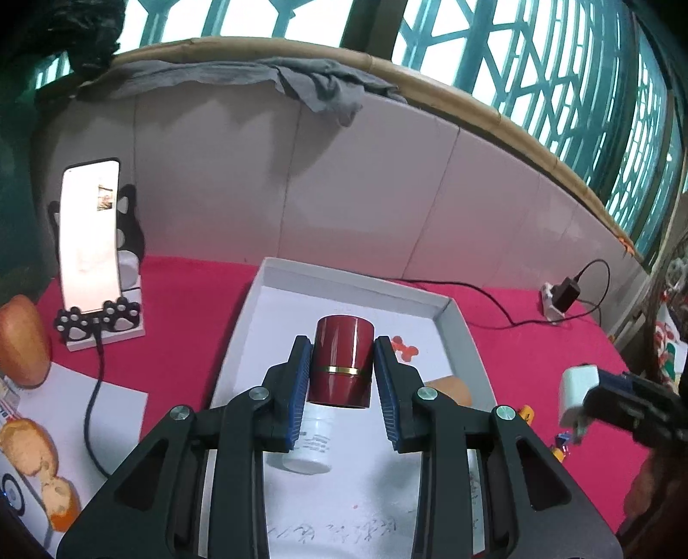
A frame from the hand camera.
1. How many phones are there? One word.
One
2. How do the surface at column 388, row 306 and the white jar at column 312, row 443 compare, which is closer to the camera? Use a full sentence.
Of the surface at column 388, row 306 and the white jar at column 312, row 443, the one in front from the camera's view is the white jar at column 312, row 443.
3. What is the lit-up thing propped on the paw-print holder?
A smartphone
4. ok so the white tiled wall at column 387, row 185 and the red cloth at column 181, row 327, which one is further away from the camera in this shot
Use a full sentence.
In terms of distance to the camera, between the white tiled wall at column 387, row 185 and the red cloth at column 181, row 327 the larger belongs to the white tiled wall.
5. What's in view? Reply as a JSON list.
["phone", "phone stand", "charging cable", "grey cloth", "tiled wall", "window", "red tablecloth", "white box", "dark red cylinder", "white bottle", "apple", "orange peel", "gripper"]
